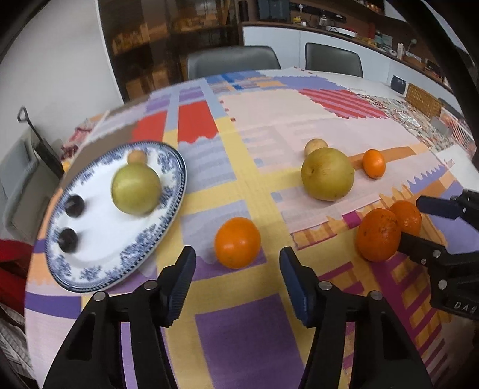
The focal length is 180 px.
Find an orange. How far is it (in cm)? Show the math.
Pixel: (237, 242)
Endpoints: (236, 217), (236, 269)
Apparent span = 269 - 217 = 52 px
Real span: about 3.6 cm
Depth = focal length * real span / apparent span = 180 * 3.6 / 52 = 12.5 cm
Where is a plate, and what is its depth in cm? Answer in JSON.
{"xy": [90, 269], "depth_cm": 12.1}
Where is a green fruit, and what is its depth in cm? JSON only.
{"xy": [136, 190], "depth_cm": 13.7}
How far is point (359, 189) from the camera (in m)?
0.167
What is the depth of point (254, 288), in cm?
12.0
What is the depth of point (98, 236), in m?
0.151
